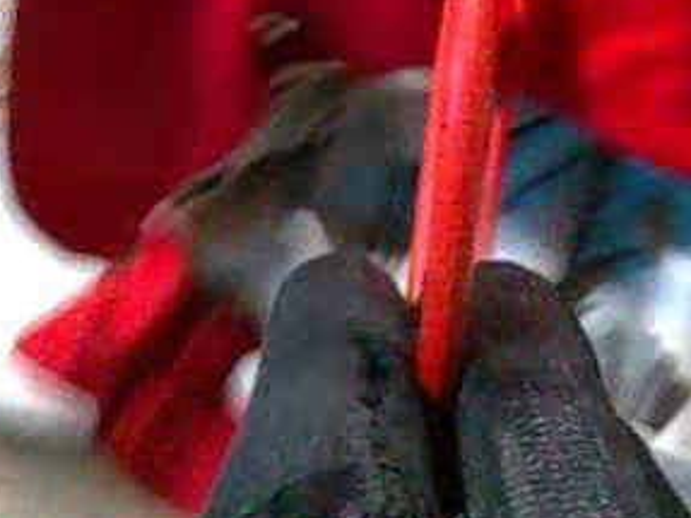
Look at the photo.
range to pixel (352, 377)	7.1 cm
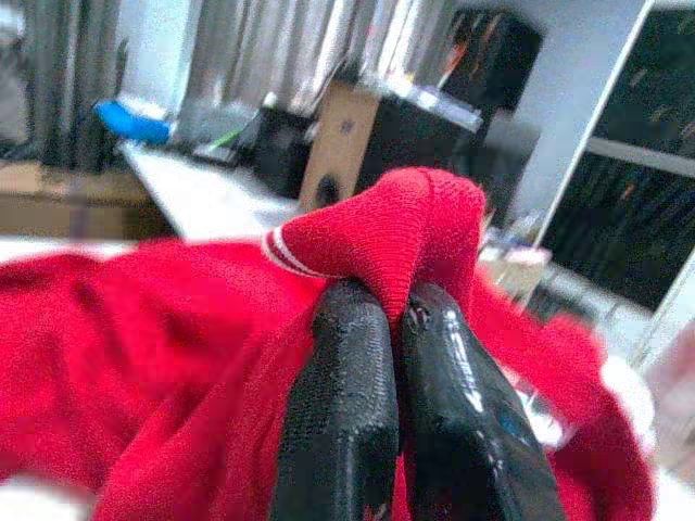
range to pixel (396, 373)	7.4 cm
